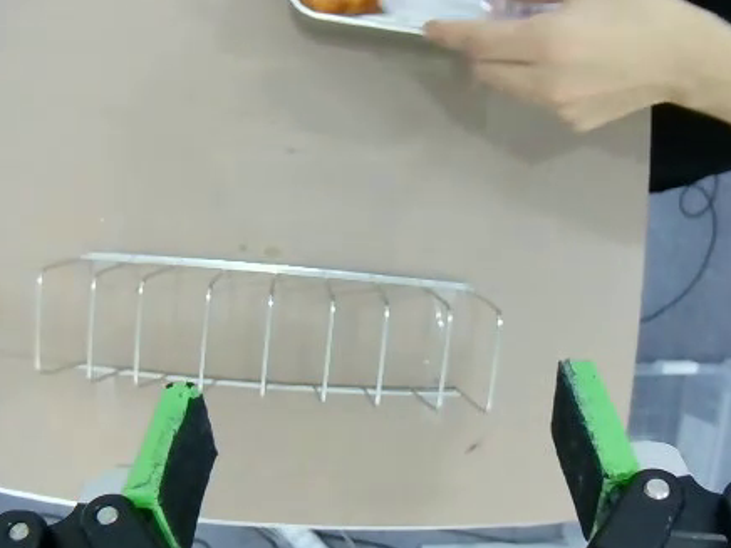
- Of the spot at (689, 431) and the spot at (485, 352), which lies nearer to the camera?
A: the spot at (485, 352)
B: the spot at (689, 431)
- A
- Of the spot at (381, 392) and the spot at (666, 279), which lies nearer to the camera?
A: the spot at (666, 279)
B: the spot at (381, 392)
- B
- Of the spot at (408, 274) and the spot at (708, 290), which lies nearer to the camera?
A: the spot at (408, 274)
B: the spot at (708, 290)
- A
